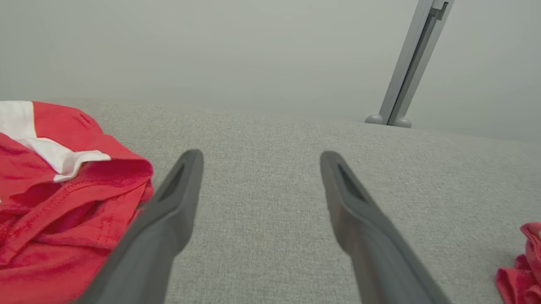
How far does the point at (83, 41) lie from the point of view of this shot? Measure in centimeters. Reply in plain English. Relative to the camera, the point at (83, 41) sits at a depth of 65.5 cm.
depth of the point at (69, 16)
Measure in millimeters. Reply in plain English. Measured from the camera, the point at (69, 16) is 624 mm away.
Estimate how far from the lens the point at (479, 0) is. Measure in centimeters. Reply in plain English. The point at (479, 0) has a depth from the camera of 57.4 cm.
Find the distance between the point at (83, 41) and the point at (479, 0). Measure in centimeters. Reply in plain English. The distance from the point at (83, 41) to the point at (479, 0) is 82.3 cm.
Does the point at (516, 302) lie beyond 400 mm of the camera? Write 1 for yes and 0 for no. 0
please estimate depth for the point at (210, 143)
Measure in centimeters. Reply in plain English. The point at (210, 143) sits 33.9 cm from the camera.
